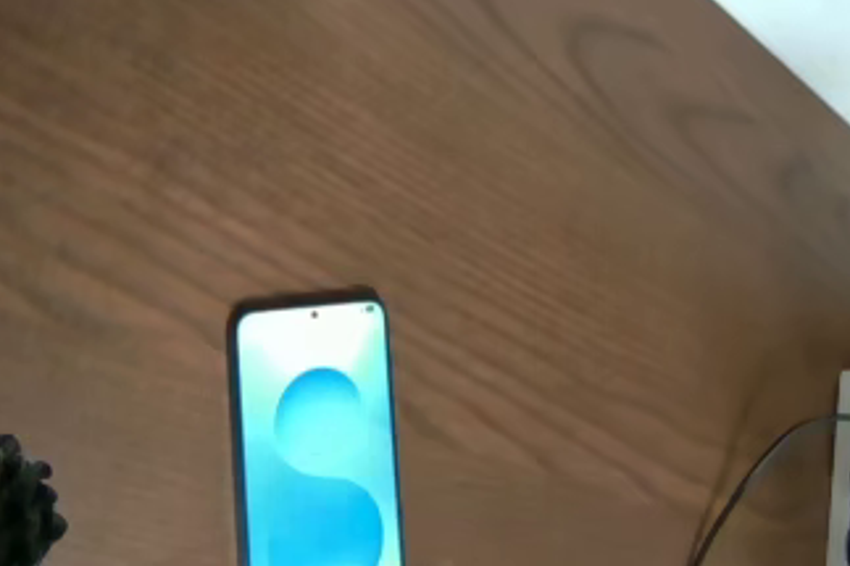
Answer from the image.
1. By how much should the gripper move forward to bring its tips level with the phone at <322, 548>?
18.4 centimeters.
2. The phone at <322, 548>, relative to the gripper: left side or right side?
Left.
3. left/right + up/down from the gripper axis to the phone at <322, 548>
Left 5.7 centimeters / down 21.8 centimeters.
